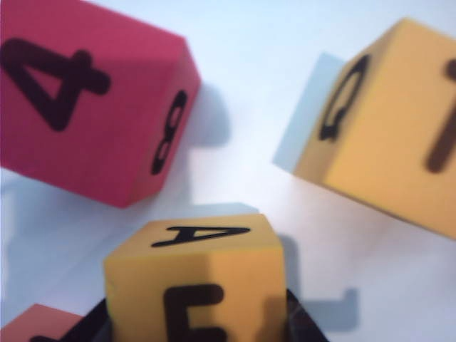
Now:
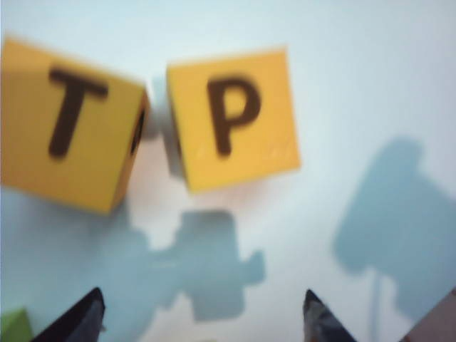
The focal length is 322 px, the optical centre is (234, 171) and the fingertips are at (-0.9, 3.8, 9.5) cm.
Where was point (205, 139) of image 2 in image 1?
out of view
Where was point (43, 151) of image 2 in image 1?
[417, 163]
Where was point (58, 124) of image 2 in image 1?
[443, 129]
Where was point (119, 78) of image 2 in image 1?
out of view
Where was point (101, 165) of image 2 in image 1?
out of view
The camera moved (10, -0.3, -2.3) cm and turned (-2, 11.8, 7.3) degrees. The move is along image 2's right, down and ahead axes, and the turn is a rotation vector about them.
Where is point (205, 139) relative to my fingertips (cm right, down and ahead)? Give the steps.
In image 1: out of view, so can't triangulate
Depth by eye ≈ 13.3 cm
Right of the camera = (x - centre x) · depth / focal length = (205 - 234) · 13.3 / 322 = -1.2 cm
Down from the camera = (y - centre y) · depth / focal length = (139 - 171) · 13.3 / 322 = -1.3 cm
From the fingertips = (right, down, depth) - fingertips = (-1.2, -1.3, 13.3) - (-0.9, 3.8, 9.5) = (-0.3, -5.1, 3.8) cm
Between the fingers? no
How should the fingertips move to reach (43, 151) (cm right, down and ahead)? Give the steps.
In image 1: (417, 163)
Lens distortion: small
Without the rotation = (417, 163) rotated by (2, -11.8, -7.3) degrees = (335, 136)
Disparity in x = 335 - 43 = 292 px
Pixels from centre = 335 - 234 = 101 px
Depth = (focal length · move right - pixels from centre · move ahead) / disparity = (322 · 10 - 101 · (-2.3)) / 292 = (3220 - (-232.3)) / 292 = 3452.3 / 292 = 11.8 cm
Right of the camera = (x - centre x) · depth / focal length = (43 - 234) · 11.8 / 322 = -7.0 cm
Down from the camera = (y - centre y) · depth / focal length = (151 - 171) · 11.8 / 322 = -0.7 cm
From the fingertips = (right, down, depth) - fingertips = (-7.0, -0.7, 11.8) - (-0.9, 3.8, 9.5) = (-6.1, -4.5, 2.3) cm
Between the fingers? no
